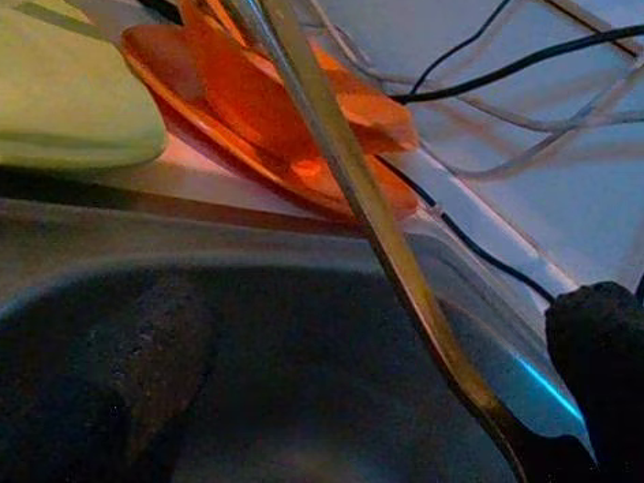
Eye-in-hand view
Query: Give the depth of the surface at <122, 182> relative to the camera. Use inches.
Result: 8.7 inches.
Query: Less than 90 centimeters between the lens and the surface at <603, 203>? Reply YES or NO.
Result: YES.
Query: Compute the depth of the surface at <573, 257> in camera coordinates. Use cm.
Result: 42.2 centimeters.
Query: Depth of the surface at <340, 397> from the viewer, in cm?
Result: 35.3 centimeters.
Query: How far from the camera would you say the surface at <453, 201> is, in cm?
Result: 47.9 centimeters.
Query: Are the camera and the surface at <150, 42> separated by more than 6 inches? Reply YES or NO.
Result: YES.
